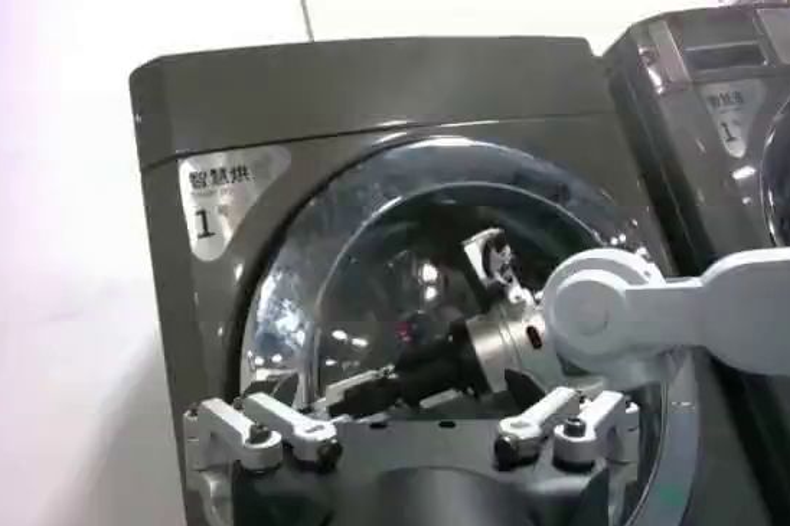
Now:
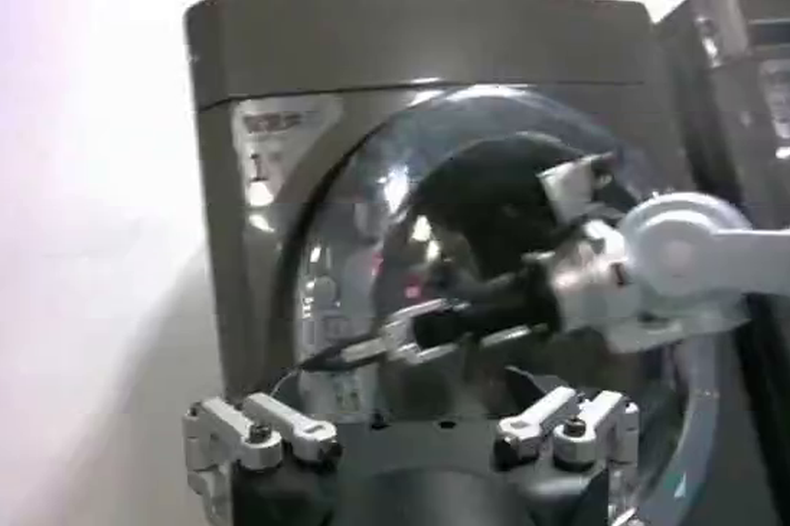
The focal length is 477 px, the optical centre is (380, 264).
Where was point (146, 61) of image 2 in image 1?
[113, 123]
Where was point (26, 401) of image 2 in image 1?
out of view
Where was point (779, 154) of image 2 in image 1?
[733, 173]
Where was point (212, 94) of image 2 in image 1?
[158, 153]
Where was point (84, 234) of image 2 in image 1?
[53, 299]
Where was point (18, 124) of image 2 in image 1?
out of view
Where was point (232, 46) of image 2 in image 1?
[176, 105]
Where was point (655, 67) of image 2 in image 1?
[603, 97]
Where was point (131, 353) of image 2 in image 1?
[105, 420]
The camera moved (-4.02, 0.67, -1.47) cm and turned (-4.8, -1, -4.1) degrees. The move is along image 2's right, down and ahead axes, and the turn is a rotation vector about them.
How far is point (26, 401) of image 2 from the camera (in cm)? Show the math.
Match in image 1: out of view, so can't triangulate
Depth ≈ 114.4 cm
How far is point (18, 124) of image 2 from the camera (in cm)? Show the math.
Match in image 1: out of view, so can't triangulate
Depth ≈ 121.3 cm
